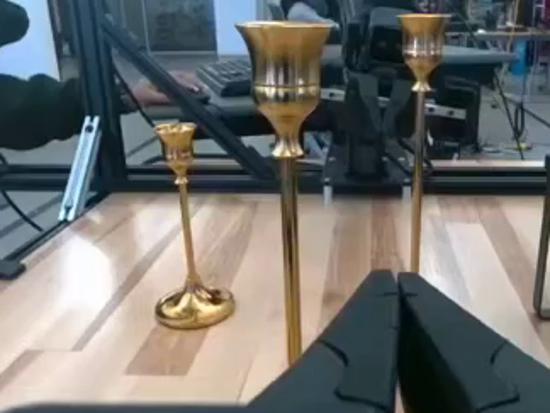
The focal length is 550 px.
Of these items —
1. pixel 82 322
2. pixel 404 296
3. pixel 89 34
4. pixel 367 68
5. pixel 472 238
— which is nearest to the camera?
pixel 404 296

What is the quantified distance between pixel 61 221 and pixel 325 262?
0.33 m

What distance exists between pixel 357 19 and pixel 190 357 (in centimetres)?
35.9

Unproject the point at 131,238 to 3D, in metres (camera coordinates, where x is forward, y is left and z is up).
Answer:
(0.625, 0.153, -0.035)

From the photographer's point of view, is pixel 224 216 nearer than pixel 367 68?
No

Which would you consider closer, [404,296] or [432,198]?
[404,296]

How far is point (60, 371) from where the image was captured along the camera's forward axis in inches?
16.00

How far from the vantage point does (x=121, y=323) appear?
462 mm

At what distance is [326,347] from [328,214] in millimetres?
602

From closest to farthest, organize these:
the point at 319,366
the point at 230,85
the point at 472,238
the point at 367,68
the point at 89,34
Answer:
the point at 319,366 < the point at 367,68 < the point at 472,238 < the point at 89,34 < the point at 230,85

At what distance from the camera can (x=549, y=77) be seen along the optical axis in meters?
4.06

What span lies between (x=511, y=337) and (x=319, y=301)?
0.526ft

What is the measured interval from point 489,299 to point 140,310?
0.979 feet

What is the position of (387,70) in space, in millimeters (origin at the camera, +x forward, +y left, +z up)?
(535, -112, 134)

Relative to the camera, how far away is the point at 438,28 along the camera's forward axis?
32.4cm

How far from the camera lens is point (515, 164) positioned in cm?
78.0

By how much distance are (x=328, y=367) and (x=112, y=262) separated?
532 mm

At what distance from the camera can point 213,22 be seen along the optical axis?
365.1 centimetres

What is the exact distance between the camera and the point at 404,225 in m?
0.63

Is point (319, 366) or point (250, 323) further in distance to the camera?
point (250, 323)

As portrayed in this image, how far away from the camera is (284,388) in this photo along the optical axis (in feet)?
0.21

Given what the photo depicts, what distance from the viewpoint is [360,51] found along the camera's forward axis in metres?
0.55

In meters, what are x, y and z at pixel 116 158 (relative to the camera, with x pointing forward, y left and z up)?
(0.773, 0.210, 0.064)
